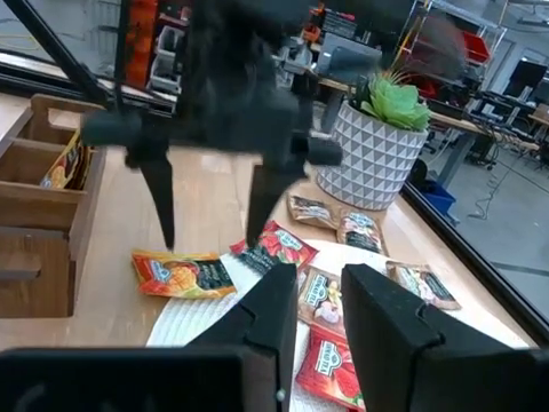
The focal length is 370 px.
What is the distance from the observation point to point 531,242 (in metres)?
2.975

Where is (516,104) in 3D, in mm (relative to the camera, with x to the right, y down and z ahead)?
(2940, -1230, 4412)

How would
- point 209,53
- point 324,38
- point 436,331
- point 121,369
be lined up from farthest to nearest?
point 324,38
point 209,53
point 436,331
point 121,369

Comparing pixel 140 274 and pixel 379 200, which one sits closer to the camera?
pixel 140 274

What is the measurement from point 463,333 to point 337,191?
474 millimetres

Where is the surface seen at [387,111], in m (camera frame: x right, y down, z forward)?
(0.146, -0.122, 0.478)

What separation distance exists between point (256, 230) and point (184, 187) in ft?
0.564

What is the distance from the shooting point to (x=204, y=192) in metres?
0.440

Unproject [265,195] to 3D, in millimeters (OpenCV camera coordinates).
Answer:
(-6, -8, 285)

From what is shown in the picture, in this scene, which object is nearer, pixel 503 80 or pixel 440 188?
pixel 440 188

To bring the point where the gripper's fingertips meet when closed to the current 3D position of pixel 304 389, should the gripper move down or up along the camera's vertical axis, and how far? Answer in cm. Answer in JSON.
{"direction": "down", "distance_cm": 10.3}

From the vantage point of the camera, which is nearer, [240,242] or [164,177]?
[164,177]

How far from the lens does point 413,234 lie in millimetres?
513

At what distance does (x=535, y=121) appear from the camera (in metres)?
4.547

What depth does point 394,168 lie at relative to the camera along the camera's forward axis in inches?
19.81

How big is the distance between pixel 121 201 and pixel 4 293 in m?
0.164

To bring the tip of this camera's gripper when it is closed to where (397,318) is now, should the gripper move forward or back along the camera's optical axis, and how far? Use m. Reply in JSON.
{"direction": "back", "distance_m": 0.041}

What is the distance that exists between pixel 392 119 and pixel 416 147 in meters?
0.057

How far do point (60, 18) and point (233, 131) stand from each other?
2.855 m

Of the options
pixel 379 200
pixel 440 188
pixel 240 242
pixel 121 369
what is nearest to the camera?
pixel 121 369

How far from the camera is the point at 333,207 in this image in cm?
50.4

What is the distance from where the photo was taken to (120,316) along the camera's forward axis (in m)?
0.257

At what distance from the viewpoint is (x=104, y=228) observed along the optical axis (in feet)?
1.090

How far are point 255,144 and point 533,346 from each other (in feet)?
1.162

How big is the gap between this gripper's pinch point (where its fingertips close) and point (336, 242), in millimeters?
327

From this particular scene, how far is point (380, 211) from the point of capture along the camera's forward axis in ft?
1.788

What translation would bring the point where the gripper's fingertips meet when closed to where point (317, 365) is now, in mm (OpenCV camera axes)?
(18, 93, 151)
